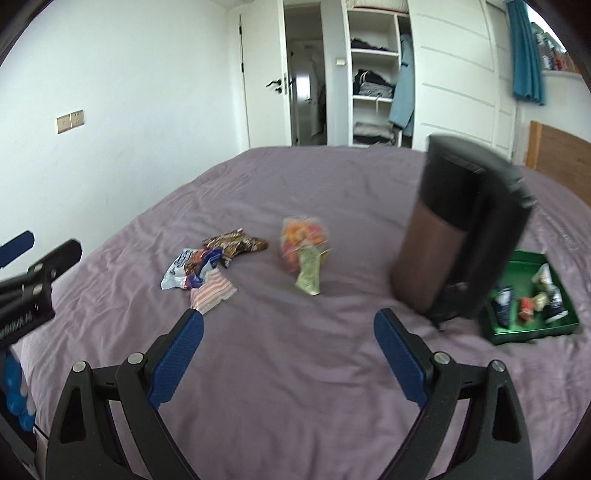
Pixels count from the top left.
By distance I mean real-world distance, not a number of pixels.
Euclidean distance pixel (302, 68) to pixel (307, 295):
11 feet
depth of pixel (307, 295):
1 foot
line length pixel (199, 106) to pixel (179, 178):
2 feet
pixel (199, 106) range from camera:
4 feet
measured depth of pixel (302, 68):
8 feet
